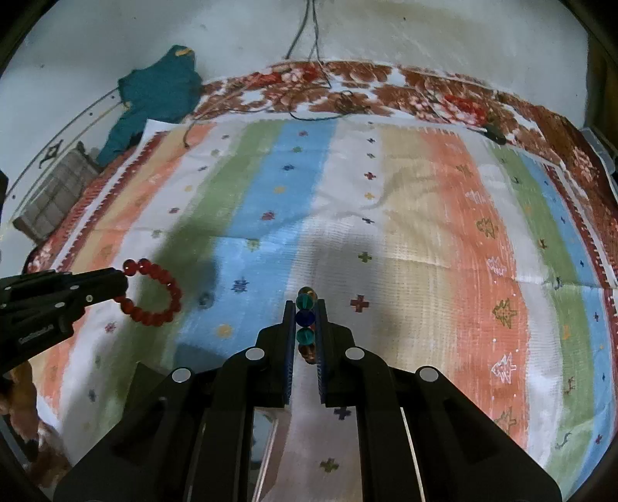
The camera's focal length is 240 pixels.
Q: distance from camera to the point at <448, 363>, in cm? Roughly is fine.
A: ~19 cm
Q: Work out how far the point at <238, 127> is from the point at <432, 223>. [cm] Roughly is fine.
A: ~50 cm
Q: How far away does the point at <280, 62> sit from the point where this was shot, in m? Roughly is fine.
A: ~0.67 m
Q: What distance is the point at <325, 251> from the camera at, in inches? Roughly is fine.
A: ~11 in
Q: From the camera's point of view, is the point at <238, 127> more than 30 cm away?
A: yep
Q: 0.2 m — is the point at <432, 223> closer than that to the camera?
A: nope
